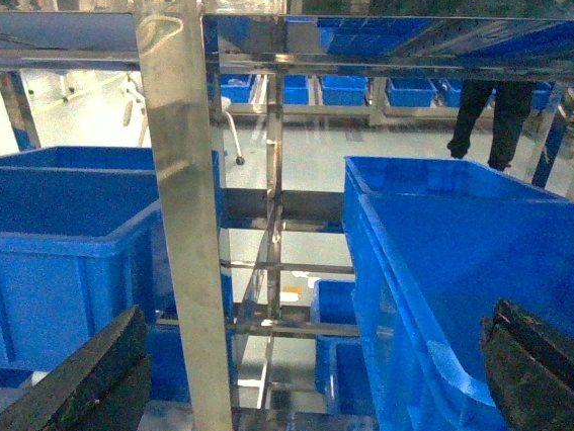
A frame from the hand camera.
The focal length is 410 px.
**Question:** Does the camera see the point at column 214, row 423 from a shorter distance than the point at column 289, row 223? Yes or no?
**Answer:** Yes.

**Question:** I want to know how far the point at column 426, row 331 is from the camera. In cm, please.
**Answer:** 27.5 centimeters.

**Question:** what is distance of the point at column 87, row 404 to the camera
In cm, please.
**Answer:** 7.6 centimeters.

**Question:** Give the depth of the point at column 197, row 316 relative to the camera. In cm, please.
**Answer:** 31.3 centimeters.

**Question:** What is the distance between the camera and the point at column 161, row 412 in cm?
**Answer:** 41.3 centimeters.

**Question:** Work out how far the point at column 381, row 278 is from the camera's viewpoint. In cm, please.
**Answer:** 42.9 centimeters.

